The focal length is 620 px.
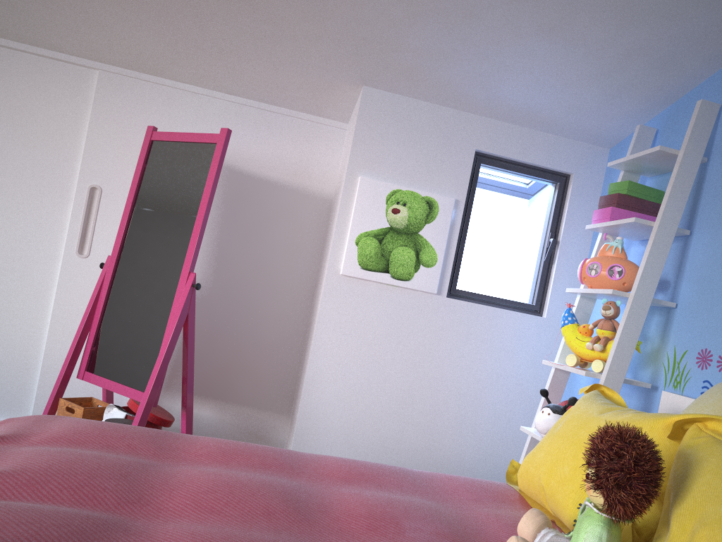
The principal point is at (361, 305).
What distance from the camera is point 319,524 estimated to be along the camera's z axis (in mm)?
1229

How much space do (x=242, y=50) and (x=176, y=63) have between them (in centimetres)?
37

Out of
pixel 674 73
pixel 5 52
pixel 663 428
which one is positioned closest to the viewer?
pixel 663 428

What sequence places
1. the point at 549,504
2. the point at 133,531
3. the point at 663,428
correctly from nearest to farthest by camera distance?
the point at 133,531 → the point at 663,428 → the point at 549,504

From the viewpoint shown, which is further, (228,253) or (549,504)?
(228,253)

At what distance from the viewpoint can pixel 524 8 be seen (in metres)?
2.15

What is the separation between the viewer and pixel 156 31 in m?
2.60

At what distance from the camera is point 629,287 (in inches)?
92.2

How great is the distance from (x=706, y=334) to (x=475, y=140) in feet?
4.26

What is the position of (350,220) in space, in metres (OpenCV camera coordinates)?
(-0.05, -0.38, 2.76)

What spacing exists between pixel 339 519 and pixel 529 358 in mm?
1869

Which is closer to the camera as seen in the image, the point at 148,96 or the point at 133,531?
the point at 133,531

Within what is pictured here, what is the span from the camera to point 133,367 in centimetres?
252

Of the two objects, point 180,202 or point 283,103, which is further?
point 283,103

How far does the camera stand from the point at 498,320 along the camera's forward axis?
2.90m

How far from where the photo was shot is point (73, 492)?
1.14m

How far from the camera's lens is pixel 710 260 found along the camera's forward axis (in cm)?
216

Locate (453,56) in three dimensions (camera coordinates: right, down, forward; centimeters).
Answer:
(37, -98, 246)

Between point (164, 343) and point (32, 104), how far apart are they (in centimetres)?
141

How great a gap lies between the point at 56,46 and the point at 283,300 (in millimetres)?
1541

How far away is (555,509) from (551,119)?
74.6 inches

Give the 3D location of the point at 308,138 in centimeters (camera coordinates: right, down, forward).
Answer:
(-26, -82, 309)

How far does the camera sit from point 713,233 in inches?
85.4
